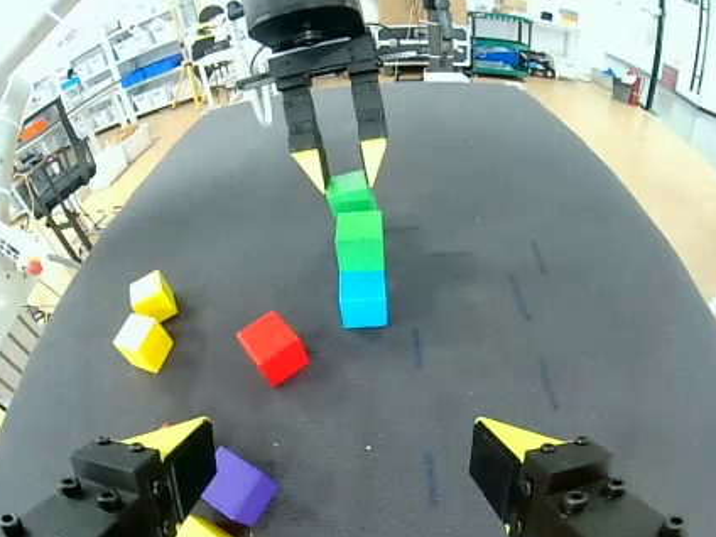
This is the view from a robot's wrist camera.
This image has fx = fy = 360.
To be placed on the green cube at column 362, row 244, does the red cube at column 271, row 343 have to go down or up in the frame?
up
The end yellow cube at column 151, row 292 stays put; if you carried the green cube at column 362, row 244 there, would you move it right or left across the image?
left
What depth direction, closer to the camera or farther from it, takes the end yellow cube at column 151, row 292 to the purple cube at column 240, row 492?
closer
